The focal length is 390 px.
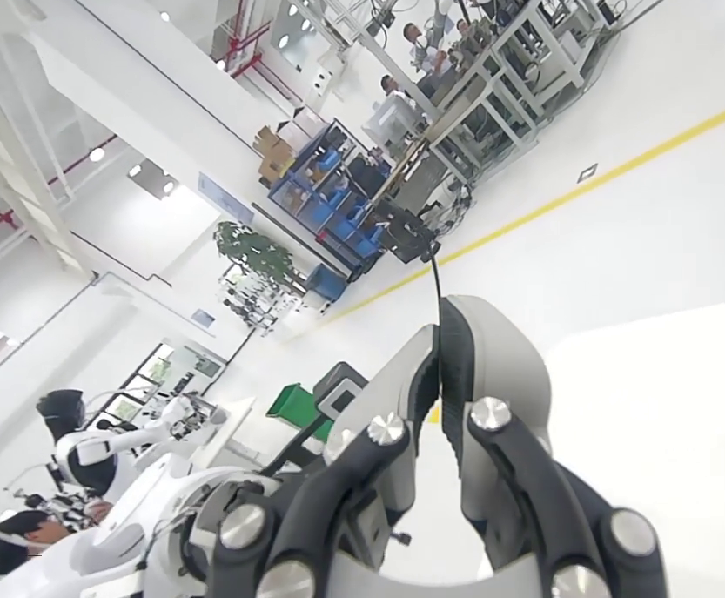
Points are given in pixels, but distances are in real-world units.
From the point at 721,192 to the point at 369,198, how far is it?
11.266 ft

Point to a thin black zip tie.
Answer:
(438, 287)

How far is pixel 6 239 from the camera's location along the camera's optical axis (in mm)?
6992

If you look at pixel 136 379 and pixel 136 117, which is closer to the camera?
pixel 136 117

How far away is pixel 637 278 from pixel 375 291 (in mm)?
3147

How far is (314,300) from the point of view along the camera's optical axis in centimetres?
587.3

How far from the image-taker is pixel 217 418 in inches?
114.39

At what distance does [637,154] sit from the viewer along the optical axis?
6.257 feet

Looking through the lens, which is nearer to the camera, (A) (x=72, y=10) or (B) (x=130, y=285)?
(A) (x=72, y=10)

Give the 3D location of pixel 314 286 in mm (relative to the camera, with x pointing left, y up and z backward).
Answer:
(587, 143, -5542)

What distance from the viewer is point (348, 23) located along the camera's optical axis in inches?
153.82

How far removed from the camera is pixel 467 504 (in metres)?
0.09

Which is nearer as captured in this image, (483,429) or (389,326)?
(483,429)

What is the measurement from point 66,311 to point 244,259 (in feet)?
9.42

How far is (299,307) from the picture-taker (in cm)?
621.7

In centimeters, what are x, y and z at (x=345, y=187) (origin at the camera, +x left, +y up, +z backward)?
(15.3, 131.8, -486.0)

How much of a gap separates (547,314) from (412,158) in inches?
109.42

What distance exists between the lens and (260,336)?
6683 millimetres
